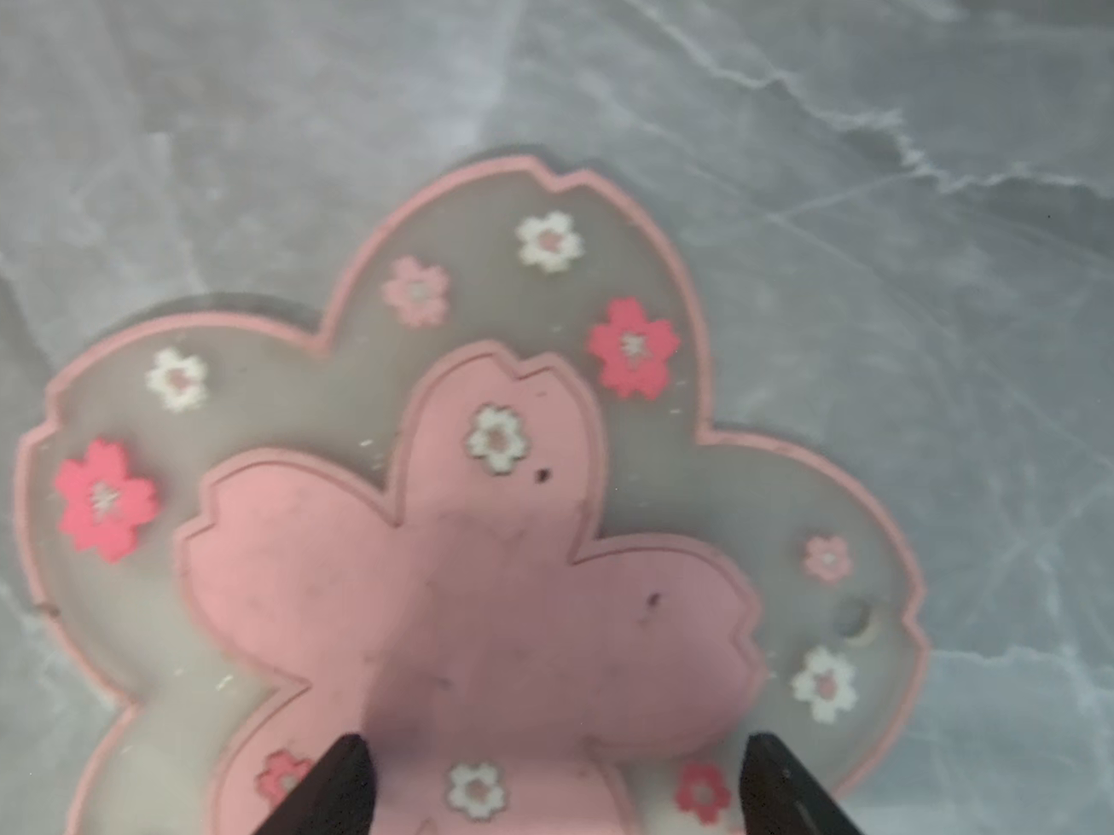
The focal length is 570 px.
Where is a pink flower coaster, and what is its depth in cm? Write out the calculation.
Location: (451, 546)
Edge pixels: (26, 570), (909, 553)
Span in the image = sqrt((909 - 26)^2 + (570 - 553)^2) = 883 px
Real span: about 15.5 cm
Depth = focal length * real span / span in the image = 570 * 15.5 / 883 = 10.0 cm
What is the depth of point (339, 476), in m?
0.100
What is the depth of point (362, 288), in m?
0.099
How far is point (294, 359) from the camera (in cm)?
10.0
